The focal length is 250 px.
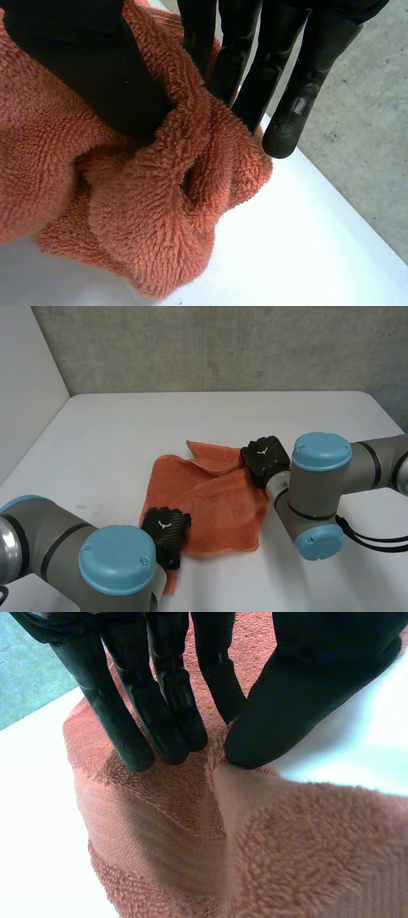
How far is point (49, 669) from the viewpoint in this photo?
63.2cm

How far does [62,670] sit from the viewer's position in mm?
647

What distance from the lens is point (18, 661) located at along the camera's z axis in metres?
0.595

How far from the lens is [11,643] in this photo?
579 mm

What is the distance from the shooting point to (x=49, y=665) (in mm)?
630

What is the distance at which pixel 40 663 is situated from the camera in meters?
0.618

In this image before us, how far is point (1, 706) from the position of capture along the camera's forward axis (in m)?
0.610

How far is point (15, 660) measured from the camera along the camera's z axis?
0.592 m
